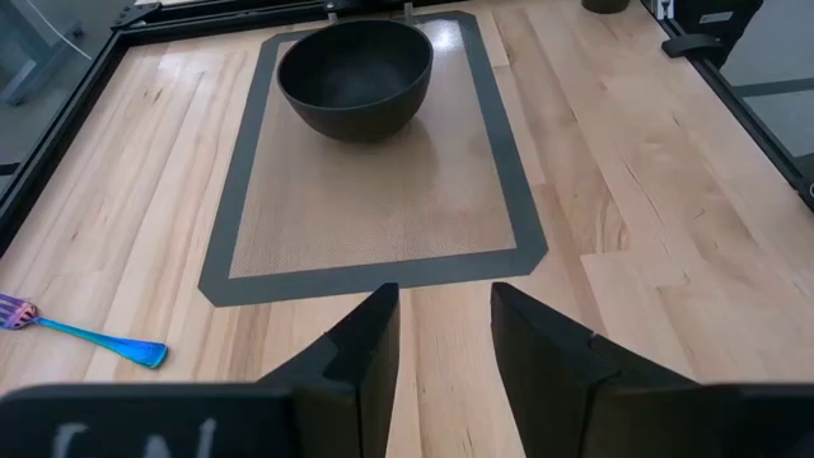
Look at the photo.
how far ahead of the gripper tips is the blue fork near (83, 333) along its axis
7.2 inches
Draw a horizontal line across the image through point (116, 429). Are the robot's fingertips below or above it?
above
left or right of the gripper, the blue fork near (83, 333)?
left
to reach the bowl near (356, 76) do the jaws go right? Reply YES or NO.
NO
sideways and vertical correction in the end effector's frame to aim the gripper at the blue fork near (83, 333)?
10.8 inches to the left, 5.2 inches down
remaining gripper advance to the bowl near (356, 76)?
15.3 inches
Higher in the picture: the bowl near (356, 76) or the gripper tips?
the bowl near (356, 76)
